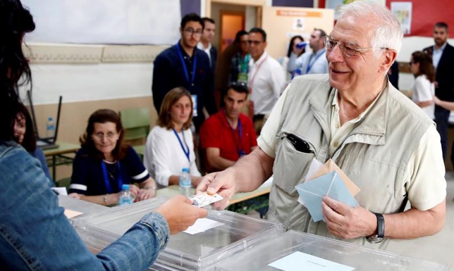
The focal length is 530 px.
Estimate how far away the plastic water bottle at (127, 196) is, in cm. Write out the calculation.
Endpoints: (125, 184), (125, 205)
Physical size ≈ 13.2 cm
Size in pixels = 205 - 184 = 21 px
Distance = focal length · physical size / size in pixels = 530 · 13.2 / 21 = 333.1 cm
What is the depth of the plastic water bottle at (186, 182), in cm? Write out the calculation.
Endpoints: (185, 167), (185, 196)
Physical size ≈ 20.4 cm
Size in pixels = 196 - 167 = 29 px
Distance = focal length · physical size / size in pixels = 530 · 20.4 / 29 = 372.8 cm
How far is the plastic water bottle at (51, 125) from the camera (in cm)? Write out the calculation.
Endpoints: (50, 116), (50, 137)
Physical size ≈ 21.4 cm
Size in pixels = 137 - 116 = 21 px
Distance = focal length · physical size / size in pixels = 530 · 21.4 / 21 = 540.1 cm
